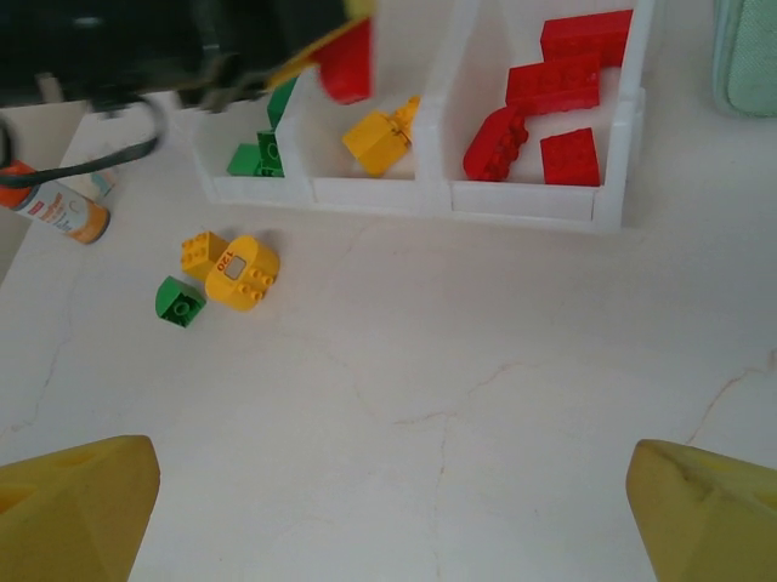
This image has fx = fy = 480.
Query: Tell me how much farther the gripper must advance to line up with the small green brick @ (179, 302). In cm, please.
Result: About 31.1 cm
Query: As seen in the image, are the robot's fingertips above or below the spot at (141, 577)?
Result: Above
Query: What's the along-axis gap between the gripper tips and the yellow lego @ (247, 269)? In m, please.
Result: About 0.292 m
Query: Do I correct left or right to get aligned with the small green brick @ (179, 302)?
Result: Left
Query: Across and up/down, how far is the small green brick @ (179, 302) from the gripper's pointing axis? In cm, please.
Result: 19.3 cm left; 13.1 cm down
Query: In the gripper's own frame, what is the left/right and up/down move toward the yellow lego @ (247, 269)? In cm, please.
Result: 12.0 cm left; 9.0 cm down
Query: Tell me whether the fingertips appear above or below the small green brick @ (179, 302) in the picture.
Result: Below
